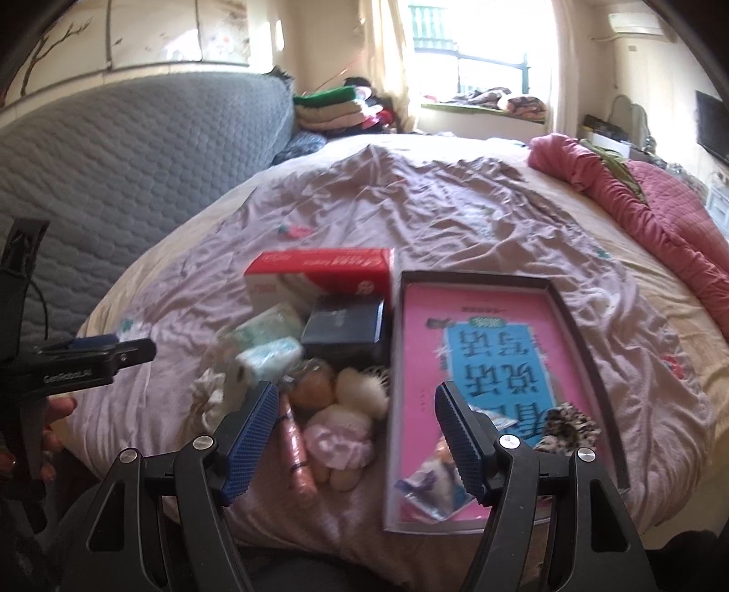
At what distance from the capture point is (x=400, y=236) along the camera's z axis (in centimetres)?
49.9

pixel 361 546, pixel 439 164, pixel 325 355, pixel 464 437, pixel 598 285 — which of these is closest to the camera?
pixel 464 437

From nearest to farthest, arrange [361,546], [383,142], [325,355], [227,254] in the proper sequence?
[361,546] < [325,355] < [227,254] < [383,142]

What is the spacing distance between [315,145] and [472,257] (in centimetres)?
132.6

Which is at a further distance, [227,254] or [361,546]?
[227,254]

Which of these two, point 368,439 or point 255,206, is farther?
point 255,206

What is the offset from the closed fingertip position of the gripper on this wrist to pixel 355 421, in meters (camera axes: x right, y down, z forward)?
(-0.005, 0.052, 0.087)

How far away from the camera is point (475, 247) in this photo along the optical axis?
0.42 m

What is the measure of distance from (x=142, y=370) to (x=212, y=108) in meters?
1.05

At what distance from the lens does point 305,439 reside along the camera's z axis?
0.21 m

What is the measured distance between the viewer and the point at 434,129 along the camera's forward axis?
2.35 m

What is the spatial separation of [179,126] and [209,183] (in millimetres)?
254

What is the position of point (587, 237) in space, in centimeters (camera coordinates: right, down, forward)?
(51.9, -17.0, 46.7)

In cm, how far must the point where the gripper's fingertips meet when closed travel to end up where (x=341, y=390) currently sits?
11.2

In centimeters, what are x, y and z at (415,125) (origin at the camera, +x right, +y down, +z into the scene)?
(52.1, -172.0, 215.1)

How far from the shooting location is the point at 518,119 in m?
2.05

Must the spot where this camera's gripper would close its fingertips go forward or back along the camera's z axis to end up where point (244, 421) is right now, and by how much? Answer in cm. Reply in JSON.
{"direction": "back", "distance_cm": 4.4}

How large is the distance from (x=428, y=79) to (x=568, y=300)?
138.08 inches

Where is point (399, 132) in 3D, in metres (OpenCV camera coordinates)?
(0.364, -1.630, 2.174)

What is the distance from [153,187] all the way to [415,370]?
824mm

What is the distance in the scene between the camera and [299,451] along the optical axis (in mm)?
193

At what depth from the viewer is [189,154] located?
712mm

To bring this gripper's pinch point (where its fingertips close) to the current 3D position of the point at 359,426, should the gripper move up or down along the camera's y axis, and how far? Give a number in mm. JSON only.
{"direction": "down", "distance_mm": 56}

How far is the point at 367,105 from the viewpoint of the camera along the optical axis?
5.366ft

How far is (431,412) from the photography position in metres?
0.24

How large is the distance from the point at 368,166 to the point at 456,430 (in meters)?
0.74

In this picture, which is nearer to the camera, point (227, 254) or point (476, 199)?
point (227, 254)
